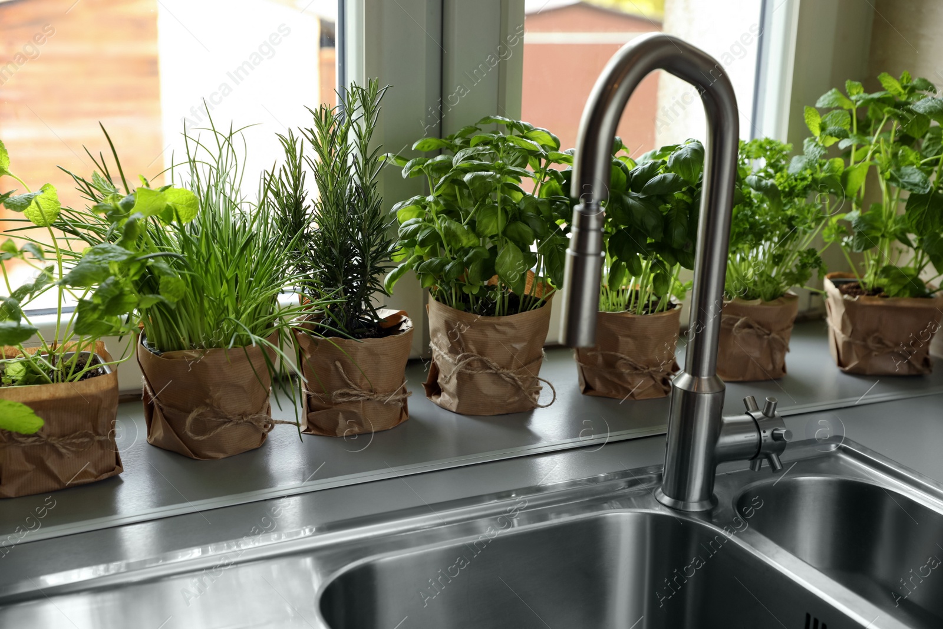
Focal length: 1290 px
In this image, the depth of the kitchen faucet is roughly 1.005 meters.
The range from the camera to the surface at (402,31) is 1.262 meters.
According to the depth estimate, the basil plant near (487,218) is 1.136 meters from the camera.
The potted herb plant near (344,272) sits 1.164 meters from the camera.
